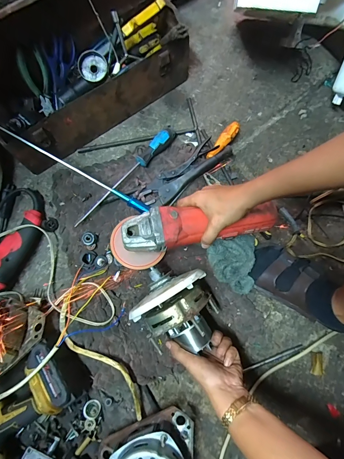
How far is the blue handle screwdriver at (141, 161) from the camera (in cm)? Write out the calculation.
Opposite edges: (76, 227), (172, 130)
Actual size parallel to the image plane ≈ 30.7 cm
Apparent size = √((172 - 76)² + (227 - 130)²) = 136 px
Focal length ≈ 260 px
Depth = focal length · actual size / apparent size = 260 · 30.7 / 136 = 58.7 cm
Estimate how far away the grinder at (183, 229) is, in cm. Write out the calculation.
Opposite edges: (113, 255), (272, 202)
Actual size parallel to the image plane ≈ 28.5 cm
Apparent size = √((272 - 113)² + (255 - 202)²) = 168 px
Depth = focal length · actual size / apparent size = 260 · 28.5 / 168 = 44.1 cm
